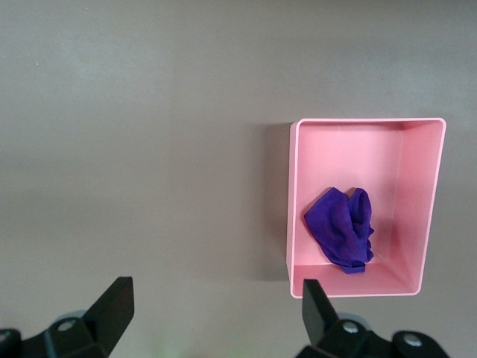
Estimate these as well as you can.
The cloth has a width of 0.11 metres.
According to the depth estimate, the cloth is 0.55 metres from the camera.
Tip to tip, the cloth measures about 0.17 metres.
